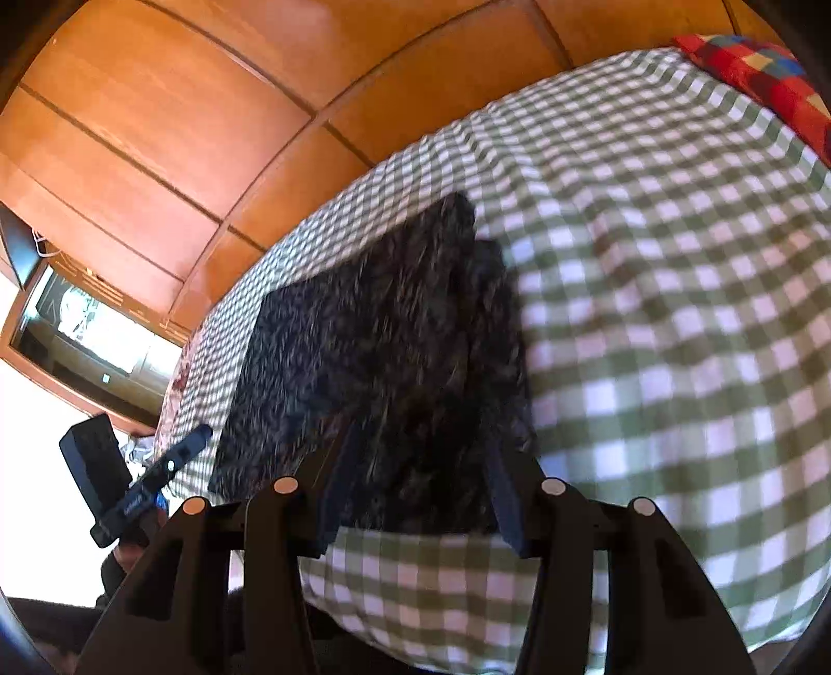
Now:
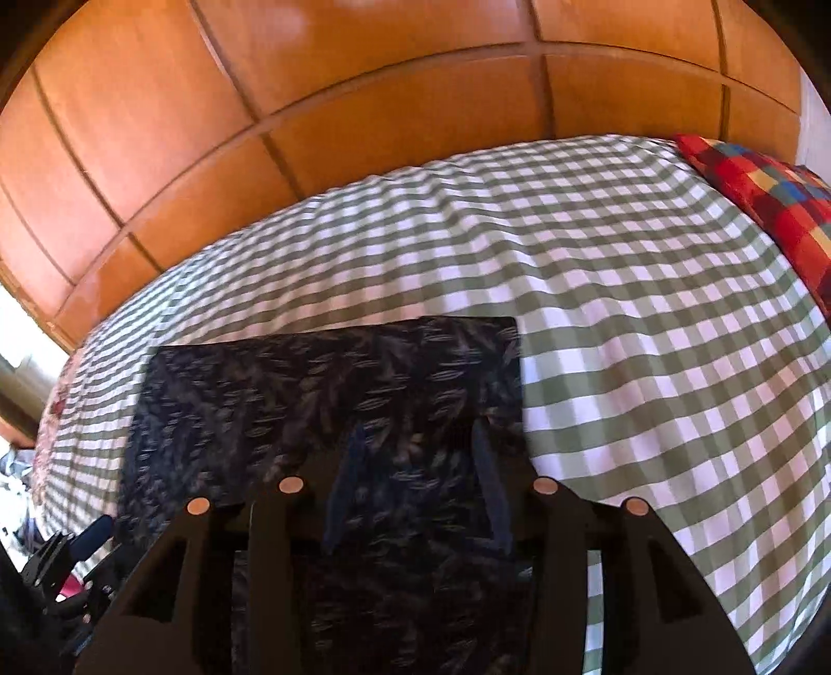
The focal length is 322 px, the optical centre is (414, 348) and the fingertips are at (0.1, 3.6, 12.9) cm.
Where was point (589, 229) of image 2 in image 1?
[591, 139]
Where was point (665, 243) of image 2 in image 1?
[661, 136]
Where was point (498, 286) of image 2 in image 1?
[507, 196]
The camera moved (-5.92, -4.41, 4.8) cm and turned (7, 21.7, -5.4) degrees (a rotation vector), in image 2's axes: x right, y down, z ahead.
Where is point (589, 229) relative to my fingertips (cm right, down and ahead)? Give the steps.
In image 1: (591, 139)
Lens distortion: too large to triangulate
Estimated depth ≈ 20.4 cm
Right of the camera ≈ 13.2 cm
Down from the camera ≈ -9.0 cm
From the fingertips = (right, down, depth) − fingertips = (13.2, -9.0, 20.4) − (0.1, 3.6, 12.9) = (13.1, -12.6, 7.5) cm
If I closed now, would that point be between the fingertips? no
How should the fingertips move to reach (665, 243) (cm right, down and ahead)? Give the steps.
In image 1: (661, 136)
Lens distortion: too large to triangulate
Estimated depth ≈ 17.5 cm
Right of the camera ≈ 18.7 cm
Down from the camera ≈ -7.8 cm
From the fingertips = (right, down, depth) − fingertips = (18.7, -7.8, 17.5) − (0.1, 3.6, 12.9) = (18.6, -11.4, 4.6) cm
If I closed now, would that point be between the fingertips? no
